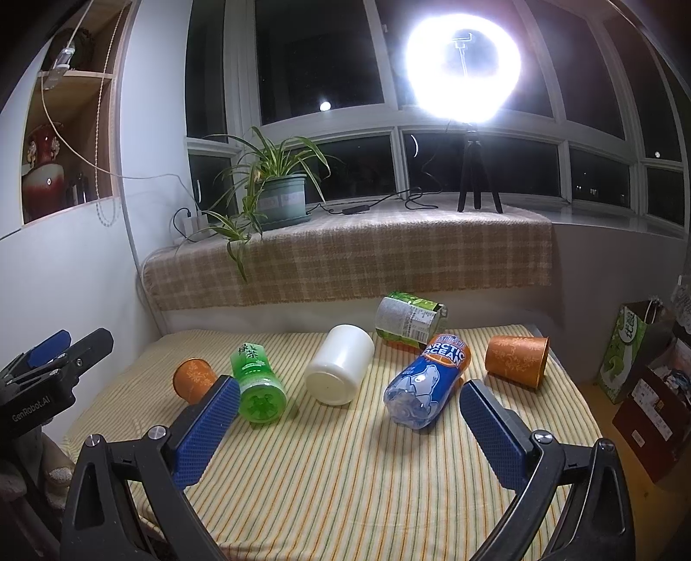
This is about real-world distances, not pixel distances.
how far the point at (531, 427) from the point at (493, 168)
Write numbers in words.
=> Forty-eight inches
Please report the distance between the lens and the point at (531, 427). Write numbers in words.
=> Nine inches
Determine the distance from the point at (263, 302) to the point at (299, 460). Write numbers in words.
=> Fourteen inches
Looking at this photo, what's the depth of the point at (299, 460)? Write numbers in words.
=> Ten inches
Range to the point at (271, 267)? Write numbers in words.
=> Twenty inches
